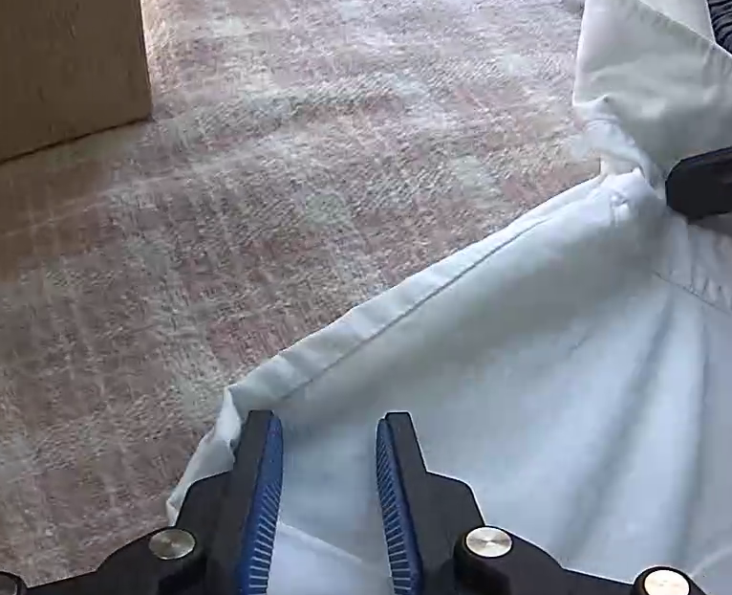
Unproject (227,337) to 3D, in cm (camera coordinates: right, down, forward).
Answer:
(-3.3, 1.0, 13.8)

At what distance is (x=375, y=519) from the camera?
0.373 feet

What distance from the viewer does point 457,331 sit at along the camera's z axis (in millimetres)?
128

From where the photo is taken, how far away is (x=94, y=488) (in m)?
0.116

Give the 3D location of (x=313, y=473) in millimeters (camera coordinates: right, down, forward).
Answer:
(-10, 36, 116)

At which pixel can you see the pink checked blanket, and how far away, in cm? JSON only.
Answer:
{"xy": [2, 297], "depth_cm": 12.8}

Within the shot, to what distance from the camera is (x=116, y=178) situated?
0.489 ft

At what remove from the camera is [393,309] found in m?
0.125

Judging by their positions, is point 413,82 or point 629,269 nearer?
point 629,269

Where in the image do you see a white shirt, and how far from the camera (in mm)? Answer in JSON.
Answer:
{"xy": [576, 393], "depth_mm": 133}

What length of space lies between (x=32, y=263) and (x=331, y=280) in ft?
0.257

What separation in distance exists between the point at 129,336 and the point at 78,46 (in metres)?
0.081

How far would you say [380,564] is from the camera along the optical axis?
0.109m

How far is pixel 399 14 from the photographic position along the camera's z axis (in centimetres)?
20.4

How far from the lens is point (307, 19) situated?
0.629 feet

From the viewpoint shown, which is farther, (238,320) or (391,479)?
(238,320)

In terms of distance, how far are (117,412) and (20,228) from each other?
0.058 metres

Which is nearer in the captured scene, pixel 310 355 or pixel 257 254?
pixel 310 355

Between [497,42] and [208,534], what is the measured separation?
200mm
